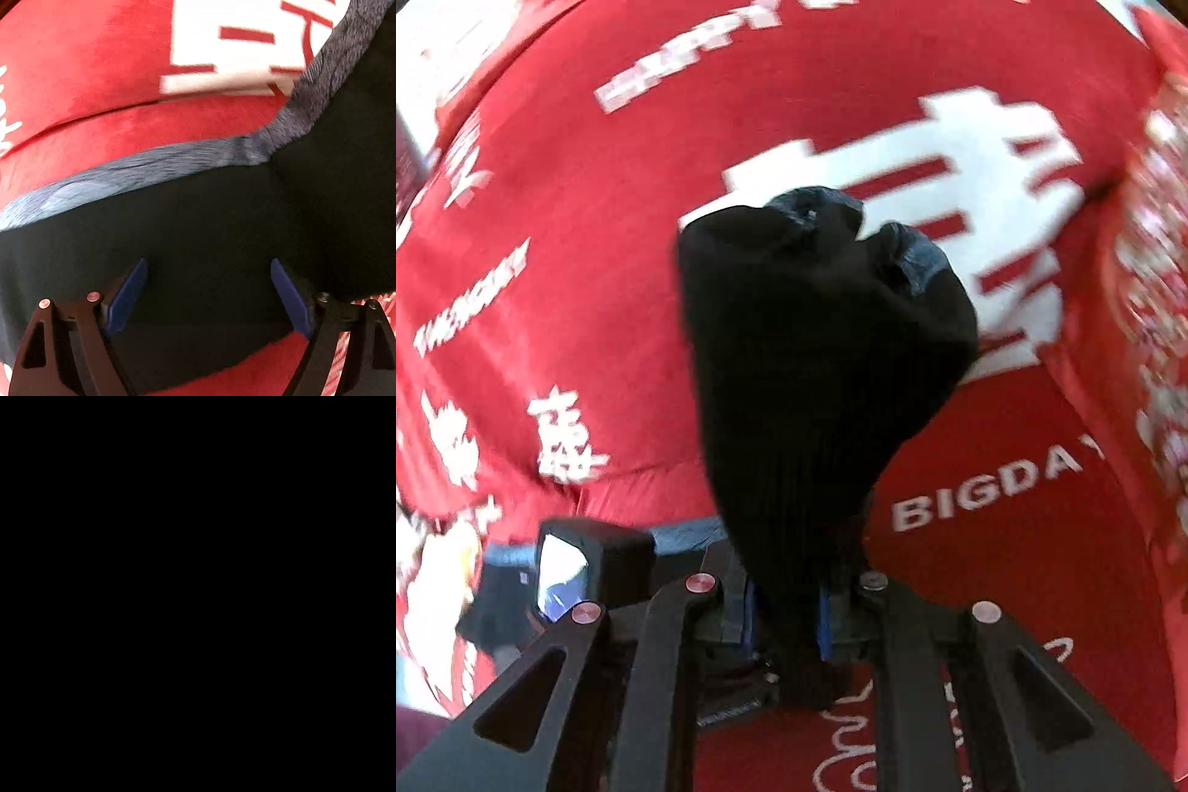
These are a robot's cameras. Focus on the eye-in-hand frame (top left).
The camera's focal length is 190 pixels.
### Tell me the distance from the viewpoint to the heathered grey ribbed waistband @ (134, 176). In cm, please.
13.6

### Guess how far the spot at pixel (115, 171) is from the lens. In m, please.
0.133

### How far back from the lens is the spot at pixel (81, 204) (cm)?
13.5

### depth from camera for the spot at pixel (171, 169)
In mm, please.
140

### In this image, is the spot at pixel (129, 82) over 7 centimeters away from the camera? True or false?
true

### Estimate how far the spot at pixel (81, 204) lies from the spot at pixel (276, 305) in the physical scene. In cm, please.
16.7

